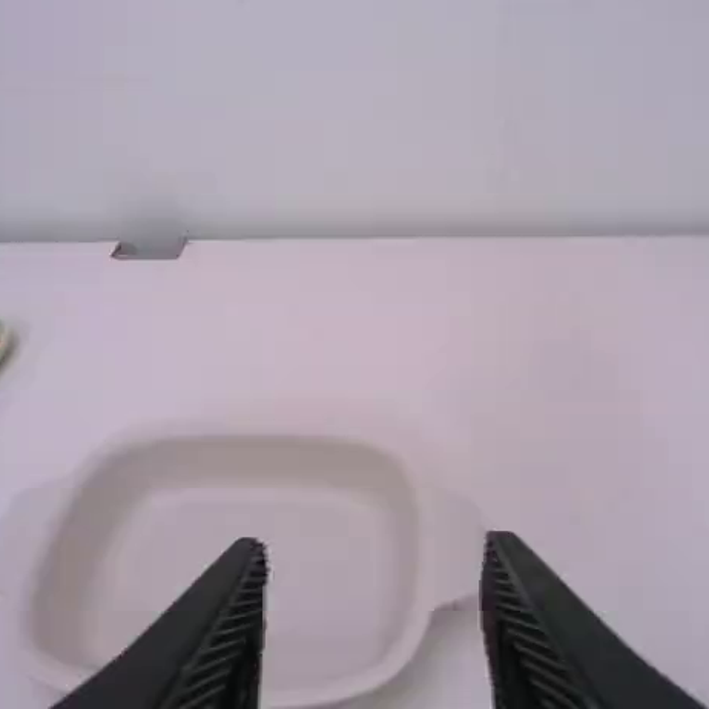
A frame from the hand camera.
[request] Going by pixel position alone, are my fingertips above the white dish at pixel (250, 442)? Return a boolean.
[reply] false
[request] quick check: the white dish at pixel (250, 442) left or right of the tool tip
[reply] left
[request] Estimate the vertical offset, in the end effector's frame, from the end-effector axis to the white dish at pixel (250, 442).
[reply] down by 12.4 cm
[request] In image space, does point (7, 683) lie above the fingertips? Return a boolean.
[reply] false
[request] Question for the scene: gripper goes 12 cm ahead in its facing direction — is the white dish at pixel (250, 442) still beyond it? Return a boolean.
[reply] true
